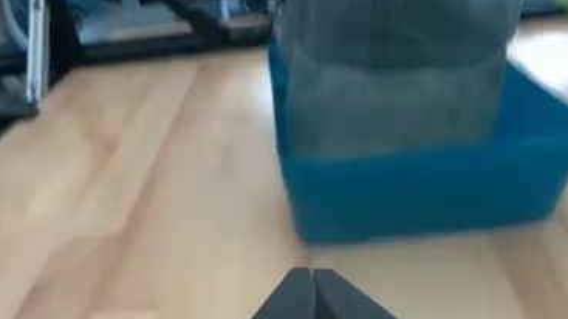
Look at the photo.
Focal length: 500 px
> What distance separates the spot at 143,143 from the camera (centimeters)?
~48.6 cm
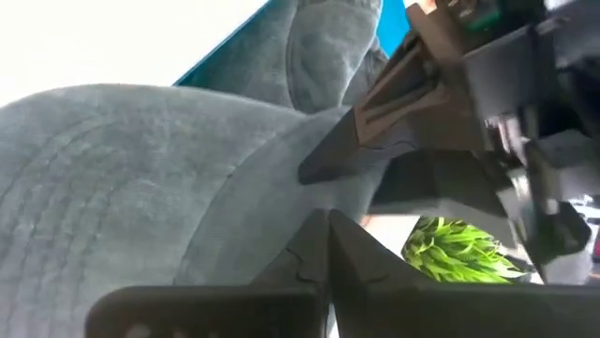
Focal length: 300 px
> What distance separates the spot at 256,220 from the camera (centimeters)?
~13.2 cm
